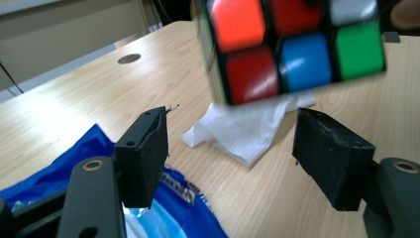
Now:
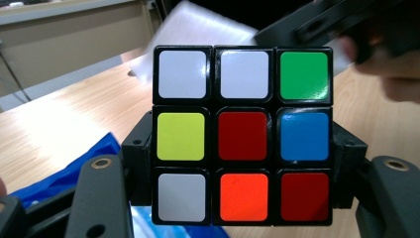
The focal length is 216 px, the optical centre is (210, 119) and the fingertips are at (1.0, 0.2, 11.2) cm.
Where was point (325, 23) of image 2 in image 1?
out of view
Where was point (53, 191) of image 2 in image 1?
[39, 190]
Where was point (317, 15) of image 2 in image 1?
out of view
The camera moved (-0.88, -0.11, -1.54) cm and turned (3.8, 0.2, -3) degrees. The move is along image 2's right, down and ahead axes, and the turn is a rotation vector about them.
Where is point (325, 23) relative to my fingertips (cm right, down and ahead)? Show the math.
Same point in image 1: out of view, so can't triangulate
Depth by eye ≈ 11.1 cm
Right of the camera = (x - centre x) * depth / focal length = (325 - 210) * 11.1 / 216 = 5.9 cm
Down from the camera = (y - centre y) * depth / focal length = (23 - 119) * 11.1 / 216 = -4.9 cm
From the fingertips = (right, down, depth) - fingertips = (5.9, -4.9, 11.1) - (1.0, 0.2, 11.2) = (4.9, -5.1, -0.1) cm
Between the fingers? no
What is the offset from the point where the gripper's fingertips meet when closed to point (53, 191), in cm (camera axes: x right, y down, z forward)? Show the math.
Same point in image 1: (39, 190)
Lens distortion: small
Without the rotation = (39, 190) rotated by (-3.8, -0.2, 3) degrees = (30, 197)
Disparity in x = 30 - 53 = -23 px
Pixels from centre = 30 - 210 = -180 px
Depth = (focal length * move right - pixels from centre * move ahead) / disparity = (216 * (-0.88) - (-180) * (-1.54)) / (-23) = (-190.08 - 277.2) / (-23) = -467.28 / (-23) = 20.3 cm
Right of the camera ≈ -14.9 cm
Down from the camera ≈ 6.9 cm
From the fingertips = (right, down, depth) - fingertips = (-14.9, 6.9, 20.3) - (1.0, 0.2, 11.2) = (-15.9, 6.7, 9.1) cm
Between the fingers? no
